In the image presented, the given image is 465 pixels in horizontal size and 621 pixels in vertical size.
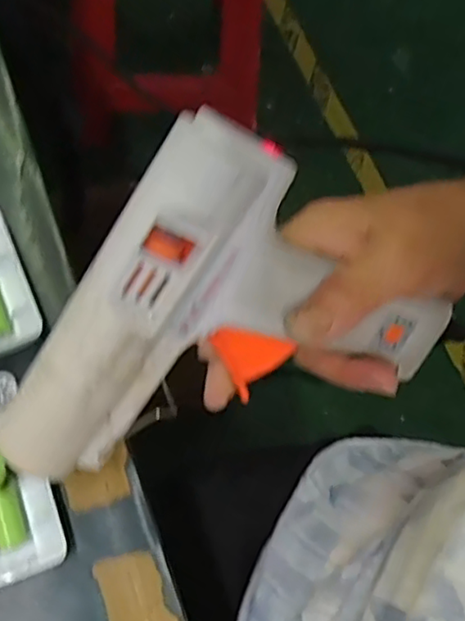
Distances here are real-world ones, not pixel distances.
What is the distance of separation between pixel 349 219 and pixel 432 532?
0.465 ft

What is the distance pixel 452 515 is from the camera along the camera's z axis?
276mm

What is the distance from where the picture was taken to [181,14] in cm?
112.7

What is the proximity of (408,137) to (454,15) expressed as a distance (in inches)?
13.38

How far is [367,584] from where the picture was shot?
327 millimetres

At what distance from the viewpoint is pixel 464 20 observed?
1.402 meters

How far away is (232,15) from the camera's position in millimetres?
948

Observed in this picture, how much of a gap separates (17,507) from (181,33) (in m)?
1.041

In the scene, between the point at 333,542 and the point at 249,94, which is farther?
the point at 249,94

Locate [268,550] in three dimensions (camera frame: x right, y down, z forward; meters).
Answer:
(0.021, 0.147, 0.390)

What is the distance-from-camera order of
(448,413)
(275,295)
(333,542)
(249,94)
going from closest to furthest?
1. (275,295)
2. (333,542)
3. (249,94)
4. (448,413)

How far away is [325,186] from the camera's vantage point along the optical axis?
122.9 centimetres

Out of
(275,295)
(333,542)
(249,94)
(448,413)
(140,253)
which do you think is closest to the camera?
(140,253)

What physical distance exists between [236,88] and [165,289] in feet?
2.929

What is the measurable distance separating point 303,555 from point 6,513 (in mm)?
172

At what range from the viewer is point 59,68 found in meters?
0.543

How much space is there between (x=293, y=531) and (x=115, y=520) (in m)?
0.124

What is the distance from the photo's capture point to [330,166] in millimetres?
1240

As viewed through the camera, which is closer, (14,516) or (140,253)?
(140,253)

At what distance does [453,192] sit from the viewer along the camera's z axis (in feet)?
0.922

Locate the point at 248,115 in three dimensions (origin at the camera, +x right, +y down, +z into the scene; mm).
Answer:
(27, -347, 1108)

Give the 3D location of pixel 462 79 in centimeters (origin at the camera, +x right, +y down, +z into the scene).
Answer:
(47.2, -47.6, 130.3)

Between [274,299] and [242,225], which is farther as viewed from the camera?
[274,299]
